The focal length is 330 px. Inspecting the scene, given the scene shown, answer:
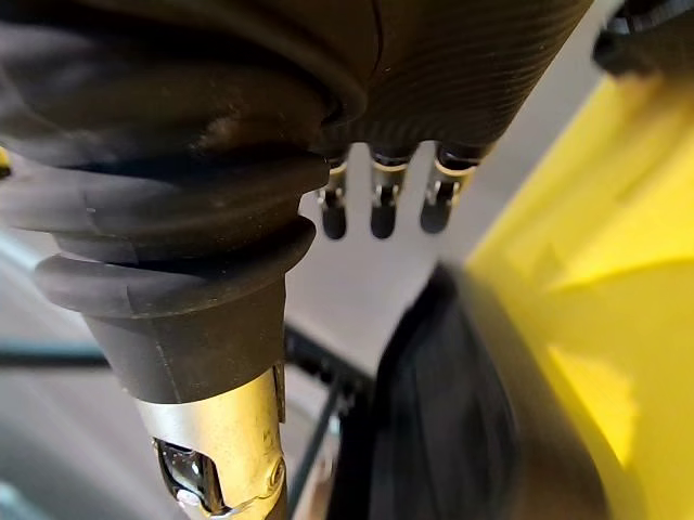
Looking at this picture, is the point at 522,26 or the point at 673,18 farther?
the point at 673,18

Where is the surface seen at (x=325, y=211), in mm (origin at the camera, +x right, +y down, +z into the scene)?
(-7, -30, 160)

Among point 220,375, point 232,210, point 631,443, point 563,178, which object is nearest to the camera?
point 232,210

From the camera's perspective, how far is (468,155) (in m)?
0.113

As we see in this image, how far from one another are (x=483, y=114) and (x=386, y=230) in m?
0.101

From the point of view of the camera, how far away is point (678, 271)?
13.5 centimetres

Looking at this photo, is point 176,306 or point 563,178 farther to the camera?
point 563,178

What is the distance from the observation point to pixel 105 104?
0.038m

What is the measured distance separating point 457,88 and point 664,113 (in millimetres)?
164

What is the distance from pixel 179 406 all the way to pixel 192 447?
14 mm

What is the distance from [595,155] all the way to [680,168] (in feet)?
0.169

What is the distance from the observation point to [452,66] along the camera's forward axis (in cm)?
6.4

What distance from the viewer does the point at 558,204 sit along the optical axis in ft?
0.617

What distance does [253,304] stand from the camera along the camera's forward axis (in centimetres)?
6.9

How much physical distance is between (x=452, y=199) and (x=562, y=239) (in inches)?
2.58

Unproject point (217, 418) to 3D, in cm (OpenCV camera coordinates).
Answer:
(-2.9, 3.5, 7.8)

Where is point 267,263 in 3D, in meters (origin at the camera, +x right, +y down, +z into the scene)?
(-0.014, -0.002, 0.063)

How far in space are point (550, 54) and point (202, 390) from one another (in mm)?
101

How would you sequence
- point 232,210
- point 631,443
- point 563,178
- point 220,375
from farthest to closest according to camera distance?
point 563,178, point 631,443, point 220,375, point 232,210

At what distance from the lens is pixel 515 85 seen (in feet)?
0.230

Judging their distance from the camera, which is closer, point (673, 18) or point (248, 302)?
point (248, 302)

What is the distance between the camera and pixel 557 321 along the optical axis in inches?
5.73

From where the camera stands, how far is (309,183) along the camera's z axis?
0.065m
